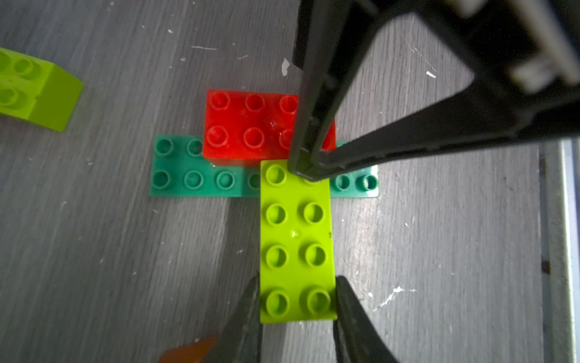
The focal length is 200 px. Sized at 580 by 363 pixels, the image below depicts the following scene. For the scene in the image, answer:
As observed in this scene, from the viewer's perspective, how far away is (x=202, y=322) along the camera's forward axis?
0.114 meters

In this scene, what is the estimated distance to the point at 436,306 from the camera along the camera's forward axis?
13.3 centimetres

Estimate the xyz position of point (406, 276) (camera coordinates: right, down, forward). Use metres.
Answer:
(0.073, 0.063, 0.133)

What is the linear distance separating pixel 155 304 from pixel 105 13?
0.582 feet

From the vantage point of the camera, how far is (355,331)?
0.061 m

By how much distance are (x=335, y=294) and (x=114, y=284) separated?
0.398ft

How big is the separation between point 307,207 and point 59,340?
5.75 inches

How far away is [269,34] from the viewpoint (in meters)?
0.148

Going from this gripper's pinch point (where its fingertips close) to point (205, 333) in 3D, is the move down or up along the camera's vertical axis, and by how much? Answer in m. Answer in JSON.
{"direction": "down", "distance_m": 0.033}

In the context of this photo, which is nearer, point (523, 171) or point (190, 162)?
point (190, 162)

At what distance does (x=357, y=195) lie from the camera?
11.6cm

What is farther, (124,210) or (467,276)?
(467,276)

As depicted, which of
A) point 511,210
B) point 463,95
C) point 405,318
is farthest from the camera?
point 511,210

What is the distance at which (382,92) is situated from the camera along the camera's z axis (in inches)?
5.98

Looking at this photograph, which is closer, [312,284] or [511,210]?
[312,284]

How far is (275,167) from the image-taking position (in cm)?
9.1

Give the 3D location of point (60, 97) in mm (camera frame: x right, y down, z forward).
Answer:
(-135, -41, 116)

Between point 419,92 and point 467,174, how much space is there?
6.8 cm

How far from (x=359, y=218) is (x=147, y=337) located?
5.43 inches

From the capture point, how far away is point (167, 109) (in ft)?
0.428

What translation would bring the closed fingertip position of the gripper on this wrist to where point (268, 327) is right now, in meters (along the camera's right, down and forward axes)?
(-0.016, 0.033, 0.023)

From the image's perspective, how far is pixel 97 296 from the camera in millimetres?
110

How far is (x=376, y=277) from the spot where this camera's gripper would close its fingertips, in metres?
0.064

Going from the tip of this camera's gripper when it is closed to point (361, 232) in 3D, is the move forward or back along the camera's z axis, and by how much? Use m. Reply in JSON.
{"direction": "forward", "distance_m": 0.038}

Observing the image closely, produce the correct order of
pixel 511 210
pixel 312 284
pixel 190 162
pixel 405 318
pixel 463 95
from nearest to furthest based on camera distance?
1. pixel 463 95
2. pixel 312 284
3. pixel 190 162
4. pixel 405 318
5. pixel 511 210

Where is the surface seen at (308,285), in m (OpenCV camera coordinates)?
(0.005, 0.042, 0.082)

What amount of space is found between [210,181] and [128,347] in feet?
0.310
